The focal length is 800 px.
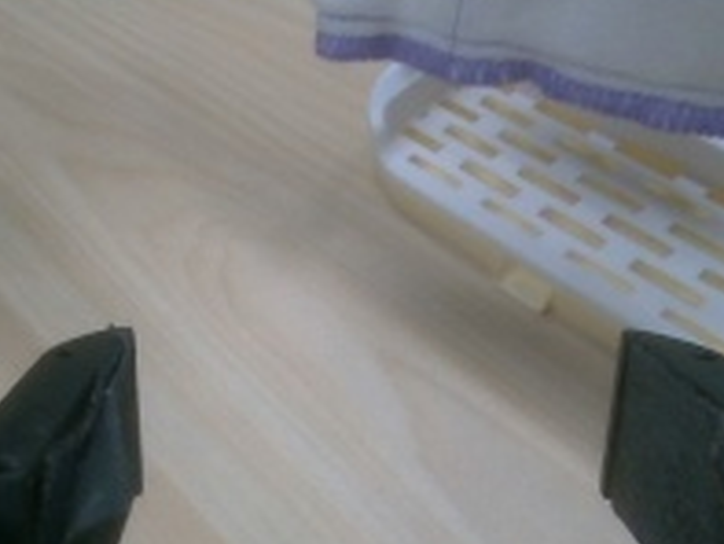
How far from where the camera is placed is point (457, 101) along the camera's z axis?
11.11 inches

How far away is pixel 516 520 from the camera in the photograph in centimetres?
20.2

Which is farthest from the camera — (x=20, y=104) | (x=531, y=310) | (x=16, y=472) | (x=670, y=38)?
(x=20, y=104)

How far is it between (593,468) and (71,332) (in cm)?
16.5

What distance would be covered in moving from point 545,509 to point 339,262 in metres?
0.101

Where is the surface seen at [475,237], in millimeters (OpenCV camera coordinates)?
(34, -10, 247)

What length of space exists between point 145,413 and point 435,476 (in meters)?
0.088

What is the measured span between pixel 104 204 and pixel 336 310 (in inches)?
4.05

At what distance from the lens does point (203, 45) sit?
34.2 cm

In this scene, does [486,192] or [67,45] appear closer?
[486,192]

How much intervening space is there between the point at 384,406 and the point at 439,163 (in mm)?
84

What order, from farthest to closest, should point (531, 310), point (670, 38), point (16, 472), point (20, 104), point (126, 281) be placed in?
point (20, 104)
point (126, 281)
point (531, 310)
point (670, 38)
point (16, 472)

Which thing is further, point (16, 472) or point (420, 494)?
point (420, 494)

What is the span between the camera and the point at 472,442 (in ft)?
0.712

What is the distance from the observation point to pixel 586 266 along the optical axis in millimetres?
233

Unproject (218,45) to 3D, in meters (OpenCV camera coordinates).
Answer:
(-0.061, -0.095, 0.340)

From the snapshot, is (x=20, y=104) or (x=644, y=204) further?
(x=20, y=104)

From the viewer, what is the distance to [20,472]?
65mm

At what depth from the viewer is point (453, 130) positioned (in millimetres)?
274

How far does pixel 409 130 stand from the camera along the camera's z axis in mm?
275

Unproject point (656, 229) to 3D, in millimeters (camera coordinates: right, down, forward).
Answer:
(84, -12, 239)

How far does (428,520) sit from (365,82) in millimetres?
176

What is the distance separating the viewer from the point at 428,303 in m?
0.247
